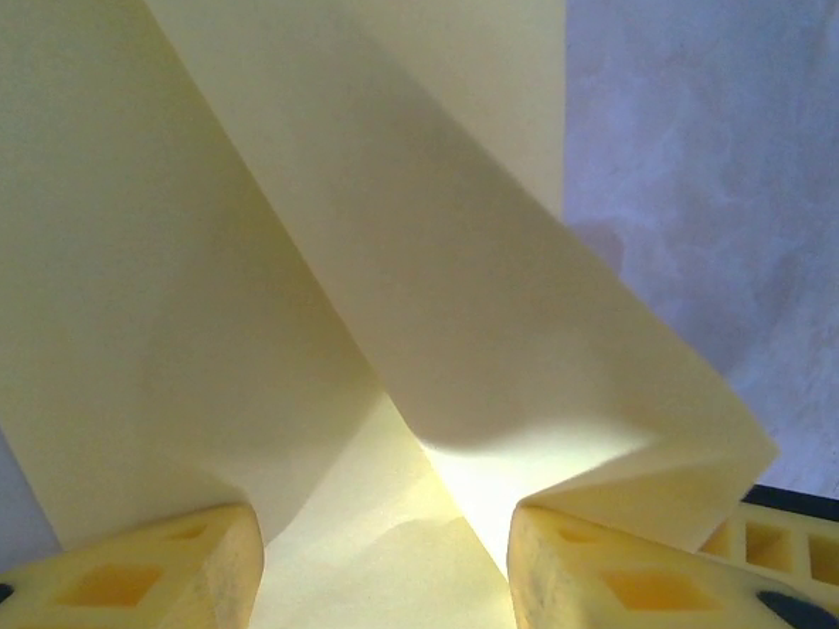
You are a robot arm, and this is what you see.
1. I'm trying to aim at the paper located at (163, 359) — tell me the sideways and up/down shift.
3.0 cm left and 3.5 cm up, roughly.
